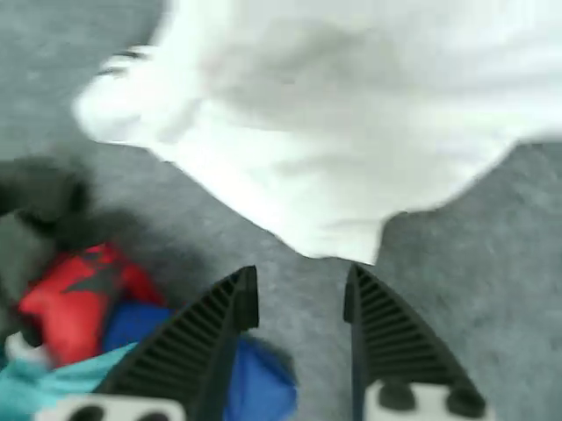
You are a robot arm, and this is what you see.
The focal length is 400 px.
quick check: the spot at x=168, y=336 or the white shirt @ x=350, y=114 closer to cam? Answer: spot at x=168, y=336
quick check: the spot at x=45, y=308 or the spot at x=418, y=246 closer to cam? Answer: spot at x=45, y=308
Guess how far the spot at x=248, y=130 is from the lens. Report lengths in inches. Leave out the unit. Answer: 9.1
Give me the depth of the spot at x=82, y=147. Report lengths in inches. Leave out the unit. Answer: 9.4
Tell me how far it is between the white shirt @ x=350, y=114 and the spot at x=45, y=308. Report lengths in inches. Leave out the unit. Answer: 7.5
